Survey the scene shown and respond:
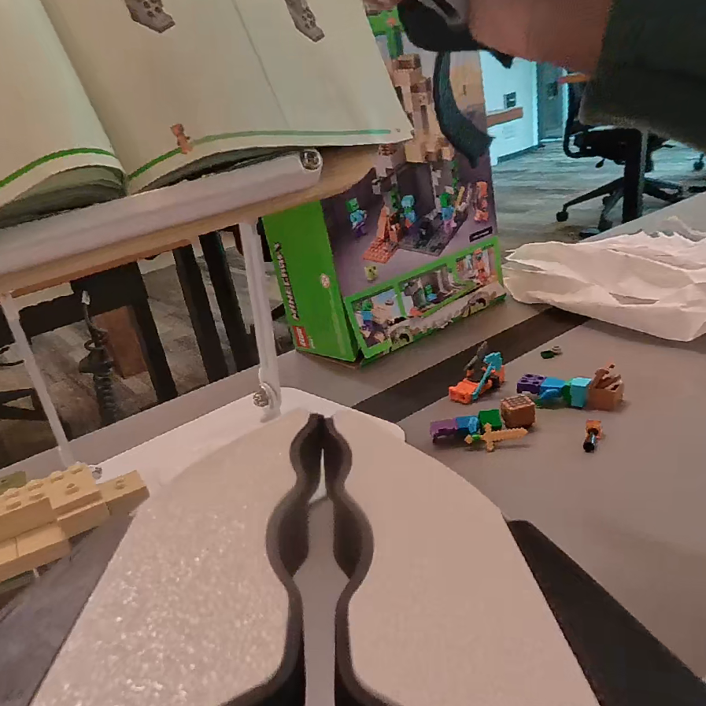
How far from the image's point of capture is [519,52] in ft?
0.81

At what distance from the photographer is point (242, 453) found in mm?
108

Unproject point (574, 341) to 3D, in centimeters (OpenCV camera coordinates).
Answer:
(17.3, -0.5, 51.6)

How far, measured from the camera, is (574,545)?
11.41 inches

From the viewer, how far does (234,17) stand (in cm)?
36.0

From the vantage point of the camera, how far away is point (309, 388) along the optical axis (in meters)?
0.51

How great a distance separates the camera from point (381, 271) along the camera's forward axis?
0.54 meters

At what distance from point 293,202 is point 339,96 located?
0.07m

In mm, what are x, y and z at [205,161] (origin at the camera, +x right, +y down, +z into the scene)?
(-74, -91, 332)

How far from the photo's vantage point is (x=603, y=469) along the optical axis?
1.129ft

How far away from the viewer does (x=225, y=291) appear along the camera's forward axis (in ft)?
5.49

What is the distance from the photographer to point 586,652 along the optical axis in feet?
0.23

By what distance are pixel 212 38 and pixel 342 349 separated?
0.25 metres

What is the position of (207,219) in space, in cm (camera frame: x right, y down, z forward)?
(-7.9, -6.8, 35.2)
